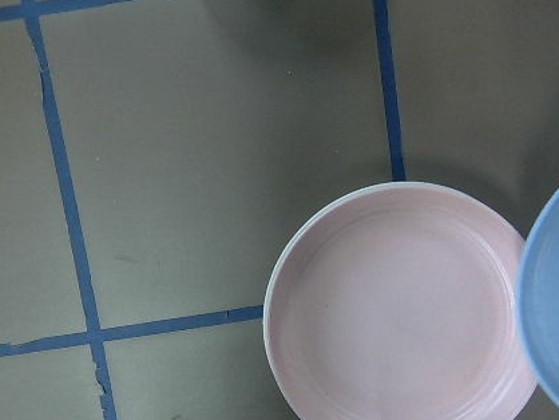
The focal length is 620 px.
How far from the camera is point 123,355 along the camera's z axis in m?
0.468

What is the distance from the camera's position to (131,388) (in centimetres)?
47.1

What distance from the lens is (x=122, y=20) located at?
0.448 metres

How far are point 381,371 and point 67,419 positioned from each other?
24.7 cm

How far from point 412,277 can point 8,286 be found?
304 mm

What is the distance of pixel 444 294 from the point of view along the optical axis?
465 mm

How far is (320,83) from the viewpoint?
455mm

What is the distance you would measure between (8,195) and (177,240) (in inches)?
5.04

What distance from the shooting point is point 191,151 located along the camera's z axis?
1.499 feet

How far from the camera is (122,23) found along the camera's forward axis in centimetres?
44.8

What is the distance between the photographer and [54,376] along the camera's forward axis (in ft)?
1.536

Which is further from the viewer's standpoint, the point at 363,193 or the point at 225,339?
the point at 225,339

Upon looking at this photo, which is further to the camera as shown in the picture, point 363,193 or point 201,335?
point 201,335

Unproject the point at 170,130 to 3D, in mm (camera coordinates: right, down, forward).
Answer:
(-80, -58, 455)

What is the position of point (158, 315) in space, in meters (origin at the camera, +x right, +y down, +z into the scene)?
(-0.092, 0.080, 0.467)

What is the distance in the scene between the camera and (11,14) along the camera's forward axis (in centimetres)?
44.6

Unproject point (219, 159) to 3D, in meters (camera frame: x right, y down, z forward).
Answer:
(-0.044, -0.037, 0.458)

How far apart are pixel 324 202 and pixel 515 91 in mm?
160

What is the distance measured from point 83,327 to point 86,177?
11.4cm

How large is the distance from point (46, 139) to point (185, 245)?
4.99 inches
